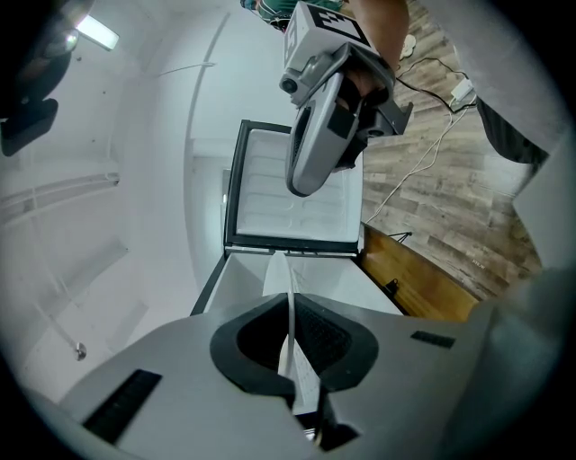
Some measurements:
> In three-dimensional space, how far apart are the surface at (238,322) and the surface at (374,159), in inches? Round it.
Somewhere around 79 in.
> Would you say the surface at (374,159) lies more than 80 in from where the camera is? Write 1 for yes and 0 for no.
0
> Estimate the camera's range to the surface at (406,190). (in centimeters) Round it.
Close to 106 cm.
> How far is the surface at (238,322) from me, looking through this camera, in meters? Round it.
The surface at (238,322) sits about 0.06 m away.
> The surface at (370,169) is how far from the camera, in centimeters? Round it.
It's about 155 cm away.
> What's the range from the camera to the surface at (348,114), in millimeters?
Looks like 81 mm.
